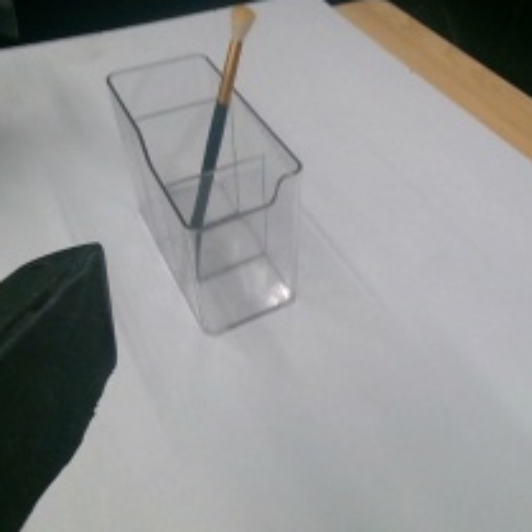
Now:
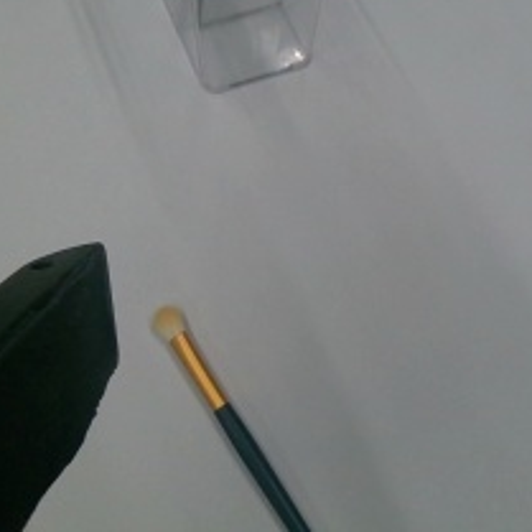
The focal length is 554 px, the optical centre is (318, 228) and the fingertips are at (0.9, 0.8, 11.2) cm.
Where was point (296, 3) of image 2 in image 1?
[278, 251]
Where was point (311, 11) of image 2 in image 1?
[291, 255]
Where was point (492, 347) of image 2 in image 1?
out of view
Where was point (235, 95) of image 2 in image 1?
[232, 335]
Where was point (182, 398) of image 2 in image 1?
out of view
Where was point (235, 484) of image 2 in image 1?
out of view
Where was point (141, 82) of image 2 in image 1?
[149, 333]
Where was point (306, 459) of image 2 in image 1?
out of view
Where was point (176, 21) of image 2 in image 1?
[178, 278]
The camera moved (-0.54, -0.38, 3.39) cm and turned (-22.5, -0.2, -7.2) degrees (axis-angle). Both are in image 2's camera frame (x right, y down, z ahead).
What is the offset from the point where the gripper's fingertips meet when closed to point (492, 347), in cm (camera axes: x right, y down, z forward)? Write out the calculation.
Same point in image 1: out of view, so can't triangulate
Depth: about 24.9 cm
Right of the camera = (x - centre x) * depth / focal length = (492 - 318) * 24.9 / 554 = 7.8 cm
Down from the camera = (y - centre y) * depth / focal length = (347 - 228) * 24.9 / 554 = 5.3 cm
From the fingertips = (right, down, depth) - fingertips = (7.8, 5.3, 24.9) - (0.9, 0.8, 11.2) = (6.9, 4.5, 13.7) cm
Between the fingers? no
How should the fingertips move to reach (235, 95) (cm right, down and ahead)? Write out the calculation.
Same point in image 1: (232, 335)
Lens distortion: small
Corrected for the turn = (232, 335) rotated by (22.5, 0.2, 7.2) degrees = (235, 103)
Parallax in y = 103 - 95 = 8 px, too small to triangulate
Depth: about 27.9 cm
Right of the camera = (x - centre x) * depth / focal length = (235 - 318) * 27.9 / 554 = -4.2 cm
Down from the camera = (y - centre y) * depth / focal length = (95 - 228) * 27.9 / 554 = -6.7 cm
From the fingertips = (right, down, depth) - fingertips = (-4.2, -6.7, 27.9) - (0.9, 0.8, 11.2) = (-5.1, -7.5, 16.7) cm
Between the fingers? no
